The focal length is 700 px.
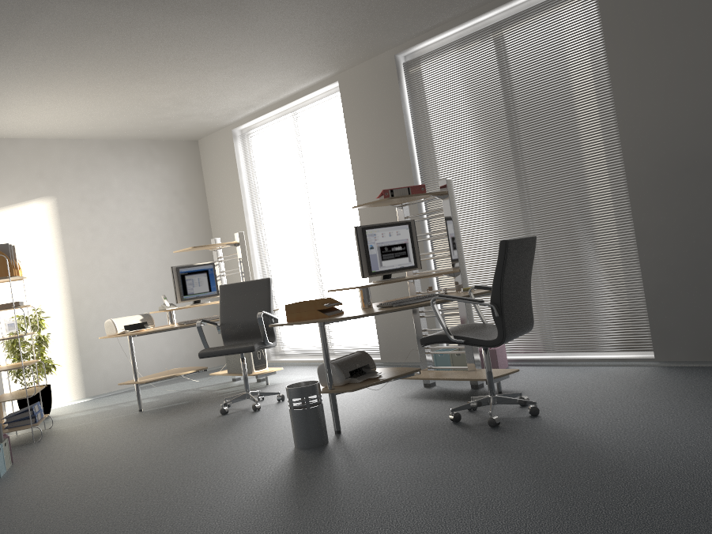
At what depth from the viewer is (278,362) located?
8411mm

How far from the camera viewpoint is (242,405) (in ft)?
19.6

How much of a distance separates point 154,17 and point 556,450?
12.8ft

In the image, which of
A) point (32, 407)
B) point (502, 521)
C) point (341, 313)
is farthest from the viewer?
point (32, 407)

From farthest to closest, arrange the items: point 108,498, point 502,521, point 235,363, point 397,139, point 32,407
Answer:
point 235,363 → point 397,139 → point 32,407 → point 108,498 → point 502,521

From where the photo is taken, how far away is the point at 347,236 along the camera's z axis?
24.8 feet

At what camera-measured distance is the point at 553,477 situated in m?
3.03

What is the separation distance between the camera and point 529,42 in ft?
18.3

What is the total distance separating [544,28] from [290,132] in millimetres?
3297

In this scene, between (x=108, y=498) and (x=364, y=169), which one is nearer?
(x=108, y=498)

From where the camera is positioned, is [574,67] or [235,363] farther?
[235,363]

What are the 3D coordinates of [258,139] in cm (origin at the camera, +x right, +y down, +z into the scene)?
(-116, -152, 831)

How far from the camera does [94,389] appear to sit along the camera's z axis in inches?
312

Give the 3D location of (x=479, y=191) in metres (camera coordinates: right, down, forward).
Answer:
(1.07, -0.66, 6.11)

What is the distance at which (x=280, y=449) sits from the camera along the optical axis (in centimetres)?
423

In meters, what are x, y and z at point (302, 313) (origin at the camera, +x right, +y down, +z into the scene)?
(-0.35, 0.30, 4.51)

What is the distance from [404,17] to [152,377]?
395 centimetres

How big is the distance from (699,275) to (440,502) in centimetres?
286

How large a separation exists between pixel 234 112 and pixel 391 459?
17.7 ft

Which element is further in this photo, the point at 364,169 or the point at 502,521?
the point at 364,169

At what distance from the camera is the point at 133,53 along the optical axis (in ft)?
18.3

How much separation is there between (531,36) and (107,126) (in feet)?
15.4

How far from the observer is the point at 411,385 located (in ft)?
18.7
